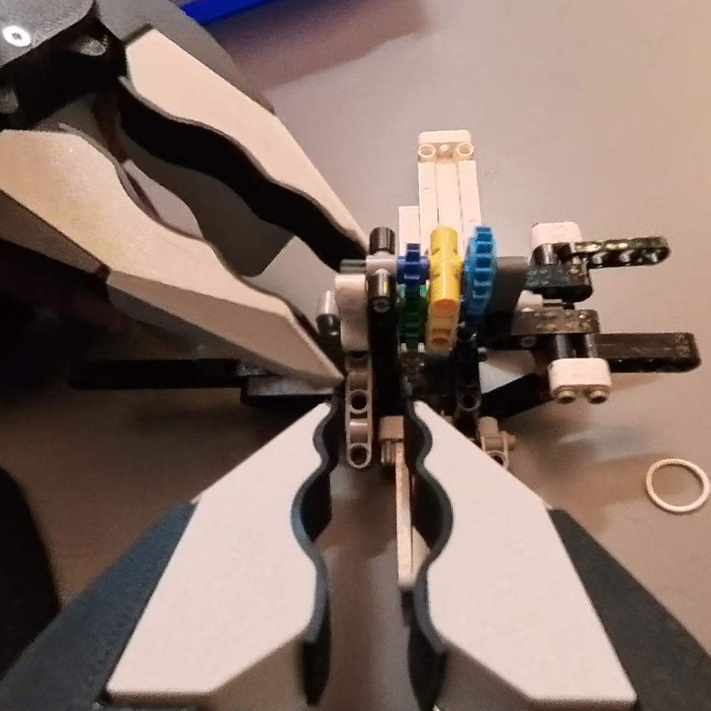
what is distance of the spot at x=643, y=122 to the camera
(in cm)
23.2 cm

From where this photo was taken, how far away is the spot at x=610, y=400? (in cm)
16.5 cm

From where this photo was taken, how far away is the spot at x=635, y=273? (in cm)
19.1 cm

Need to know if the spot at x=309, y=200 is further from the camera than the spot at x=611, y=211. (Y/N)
N

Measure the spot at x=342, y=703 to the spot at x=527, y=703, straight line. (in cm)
9.9 cm

